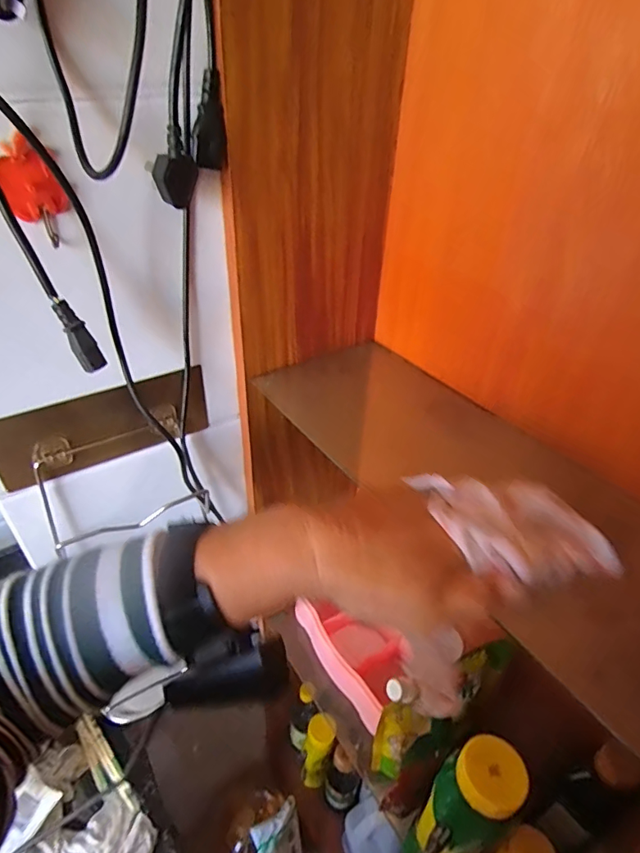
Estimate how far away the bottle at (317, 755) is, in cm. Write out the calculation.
Endpoints: (326, 714), (308, 788)
Real size ≈ 15.2 cm
Size in the image = sqrt((326 - 308)^2 + (788 - 714)^2) = 76 px
Focal length ≈ 480 px
Distance from the camera = focal length * real size / size in the image = 480 * 15.2 / 76 = 96.0 cm
